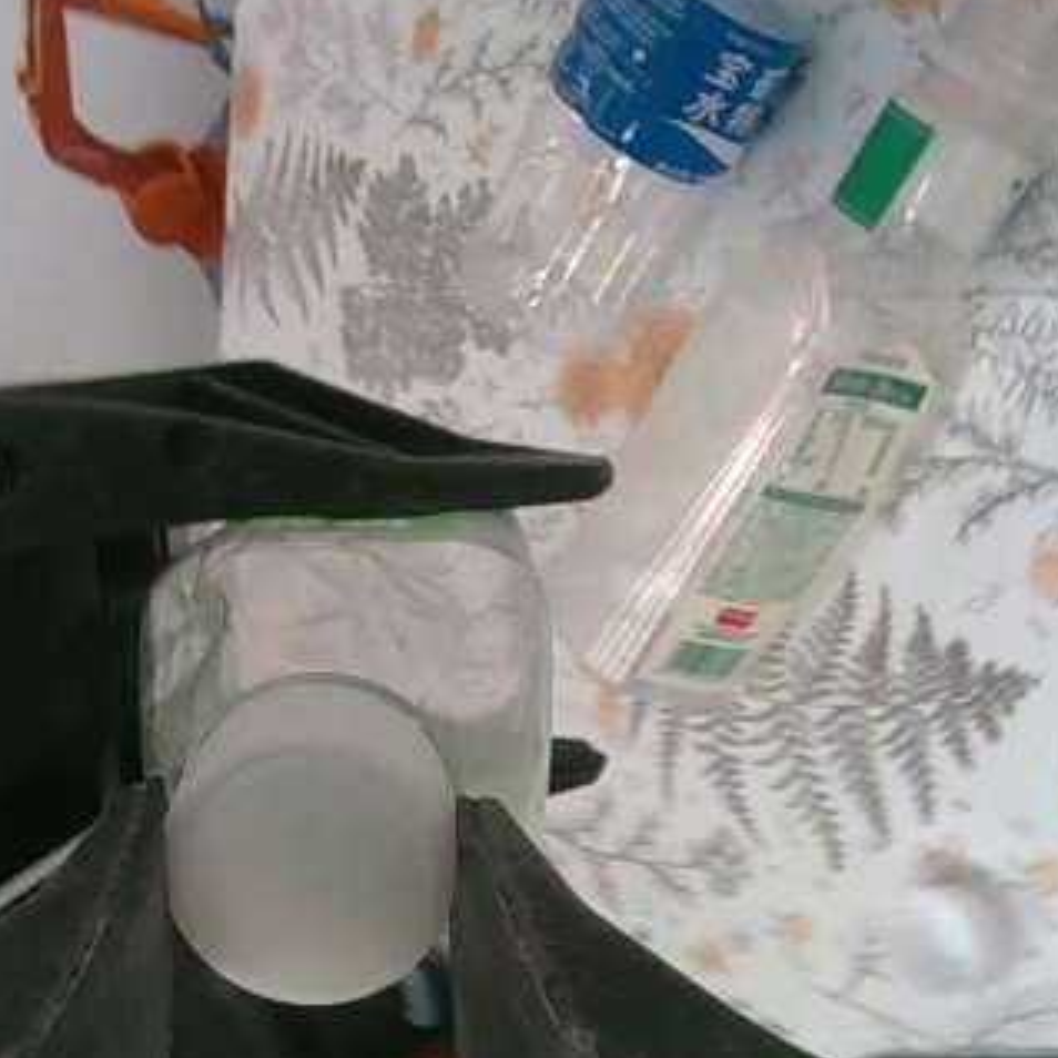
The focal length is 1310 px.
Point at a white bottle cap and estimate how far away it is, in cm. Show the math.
Pixel: (307, 846)
Edge pixels: (304, 1002), (317, 676)
Span in the image = √((317 − 304)² + (1002 − 676)²) = 326 px
Real span ≈ 3.5 cm
Distance from the camera = focal length × real span / span in the image = 1310 × 3.5 / 326 = 14.1 cm
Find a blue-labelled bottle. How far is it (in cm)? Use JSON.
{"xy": [683, 38], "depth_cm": 36.0}
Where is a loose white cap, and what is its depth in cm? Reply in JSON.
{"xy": [949, 926], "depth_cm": 36.9}
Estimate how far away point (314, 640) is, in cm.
18.6
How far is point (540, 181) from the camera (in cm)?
48.4
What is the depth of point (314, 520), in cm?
20.6
